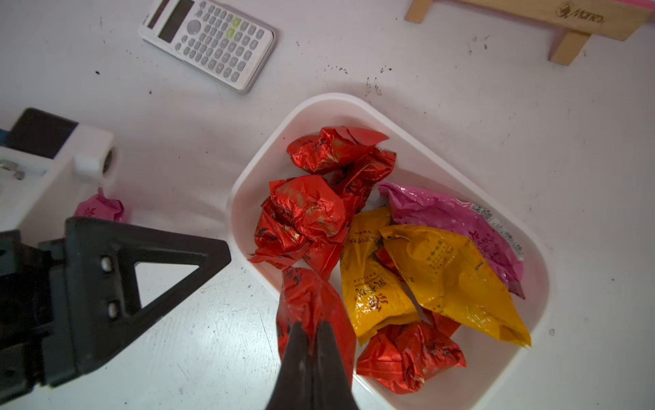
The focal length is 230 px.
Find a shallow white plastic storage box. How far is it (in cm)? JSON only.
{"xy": [460, 389], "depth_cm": 17.7}
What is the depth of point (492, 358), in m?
0.175
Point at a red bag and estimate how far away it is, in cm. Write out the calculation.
Pixel: (408, 352)
Edge pixels: (367, 376), (446, 336)
Span in the image = √((446 − 367)² + (376 − 336)²) = 89 px
Physical span ≈ 6.8 cm
Distance from the camera = focal length × physical span ÷ span in the image = 230 × 6.8 ÷ 89 = 17.6 cm
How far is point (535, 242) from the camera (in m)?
0.173
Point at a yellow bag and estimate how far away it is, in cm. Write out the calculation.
Pixel: (455, 286)
Edge pixels: (426, 308), (487, 263)
Span in the image = √((487 − 426)² + (308 − 263)²) = 76 px
Physical span ≈ 5.1 cm
Distance from the camera = focal length × physical span ÷ span in the image = 230 × 5.1 ÷ 76 = 15.4 cm
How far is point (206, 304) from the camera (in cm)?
25.5
